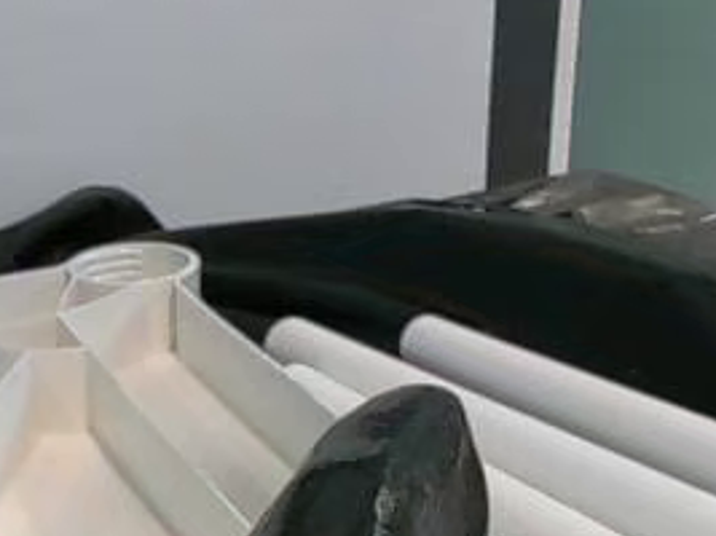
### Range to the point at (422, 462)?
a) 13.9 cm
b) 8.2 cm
b) 8.2 cm

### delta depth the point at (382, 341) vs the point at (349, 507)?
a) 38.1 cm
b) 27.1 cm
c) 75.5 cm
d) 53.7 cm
a) 38.1 cm

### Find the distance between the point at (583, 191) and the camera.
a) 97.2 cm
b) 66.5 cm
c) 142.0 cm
b) 66.5 cm

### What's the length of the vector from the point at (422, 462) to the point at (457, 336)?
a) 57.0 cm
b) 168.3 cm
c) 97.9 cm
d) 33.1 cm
d) 33.1 cm

